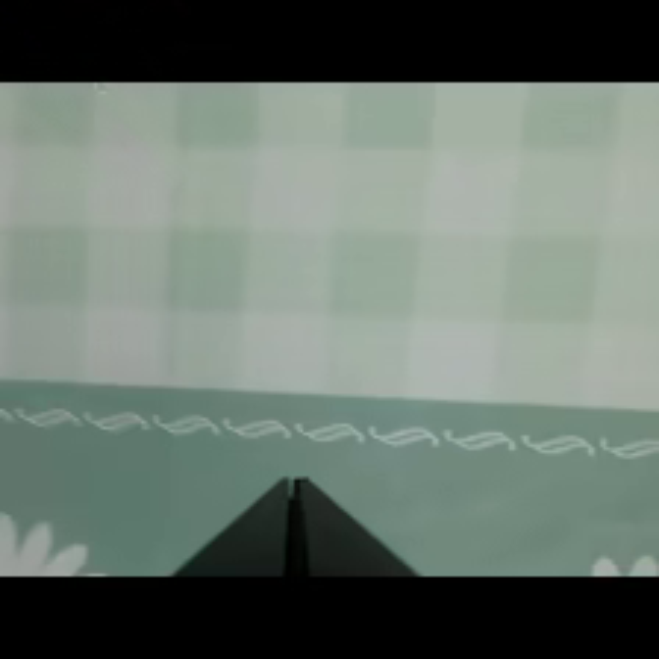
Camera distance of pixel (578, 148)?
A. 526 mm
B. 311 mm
B
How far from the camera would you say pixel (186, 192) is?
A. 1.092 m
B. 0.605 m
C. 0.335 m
C
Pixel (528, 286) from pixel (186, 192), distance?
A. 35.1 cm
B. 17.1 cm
B
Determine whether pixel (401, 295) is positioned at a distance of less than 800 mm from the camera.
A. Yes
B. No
A
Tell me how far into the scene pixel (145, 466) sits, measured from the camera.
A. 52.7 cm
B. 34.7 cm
B
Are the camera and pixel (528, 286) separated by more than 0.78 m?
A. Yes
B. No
B
